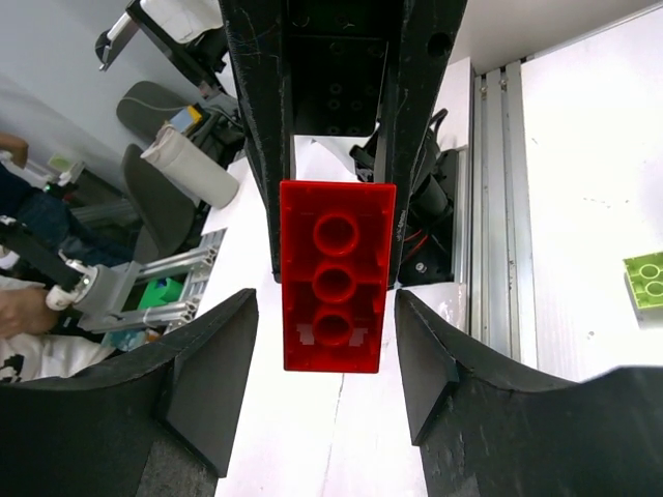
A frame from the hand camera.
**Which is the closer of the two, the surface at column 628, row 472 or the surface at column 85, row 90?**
surface at column 628, row 472

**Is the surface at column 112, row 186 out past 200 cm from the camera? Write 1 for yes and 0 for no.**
1

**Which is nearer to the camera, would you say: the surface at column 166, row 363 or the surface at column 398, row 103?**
surface at column 166, row 363

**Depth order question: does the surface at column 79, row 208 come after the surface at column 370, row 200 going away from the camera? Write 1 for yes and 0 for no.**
1

